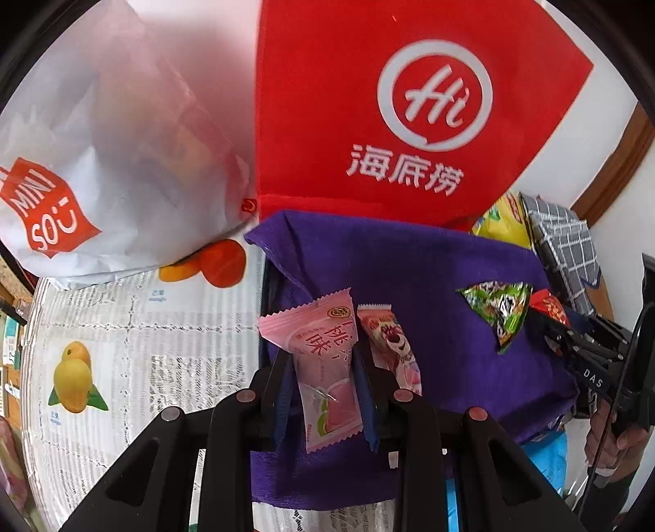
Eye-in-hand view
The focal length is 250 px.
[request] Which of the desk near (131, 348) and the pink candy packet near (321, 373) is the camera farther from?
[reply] the desk
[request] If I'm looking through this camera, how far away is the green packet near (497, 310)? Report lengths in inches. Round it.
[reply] about 7 inches
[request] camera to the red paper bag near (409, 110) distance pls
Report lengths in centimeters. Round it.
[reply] about 12 centimeters
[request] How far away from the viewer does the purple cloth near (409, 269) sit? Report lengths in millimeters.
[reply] about 224 millimeters
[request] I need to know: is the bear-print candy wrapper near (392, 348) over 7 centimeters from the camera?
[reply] yes
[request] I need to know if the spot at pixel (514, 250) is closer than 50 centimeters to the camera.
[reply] yes
